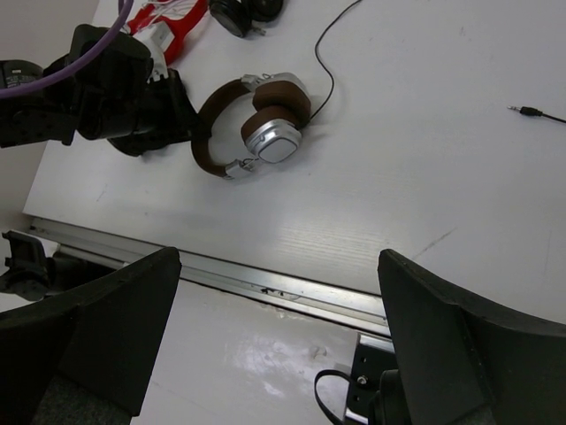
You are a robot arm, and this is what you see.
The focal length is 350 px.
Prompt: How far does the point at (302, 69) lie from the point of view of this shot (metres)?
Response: 0.526

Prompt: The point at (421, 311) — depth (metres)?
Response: 0.100

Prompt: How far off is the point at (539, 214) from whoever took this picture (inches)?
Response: 13.6

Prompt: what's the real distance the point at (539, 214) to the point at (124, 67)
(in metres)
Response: 0.451

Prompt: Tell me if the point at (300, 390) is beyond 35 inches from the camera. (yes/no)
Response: no

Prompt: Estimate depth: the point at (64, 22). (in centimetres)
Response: 81.4

